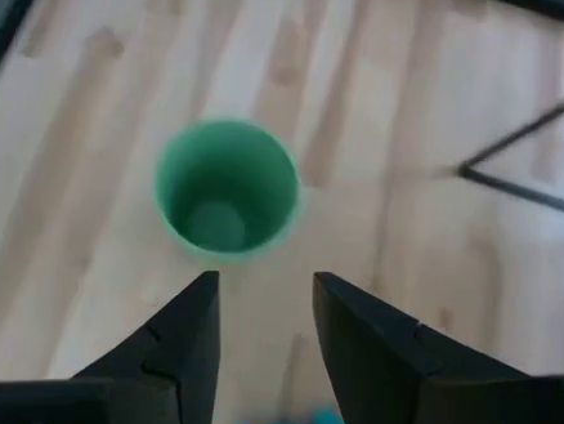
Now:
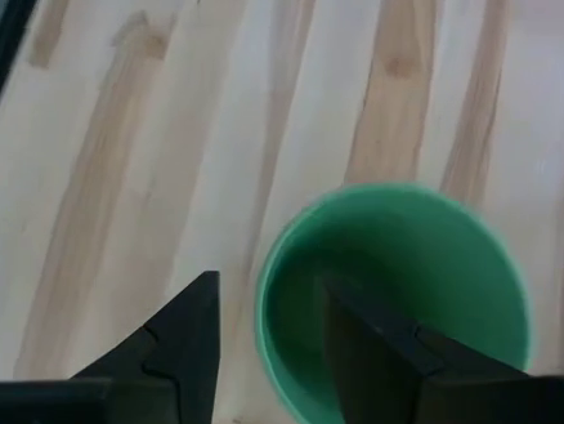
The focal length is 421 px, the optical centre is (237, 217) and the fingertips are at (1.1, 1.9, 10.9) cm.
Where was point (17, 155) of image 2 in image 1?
[5, 117]
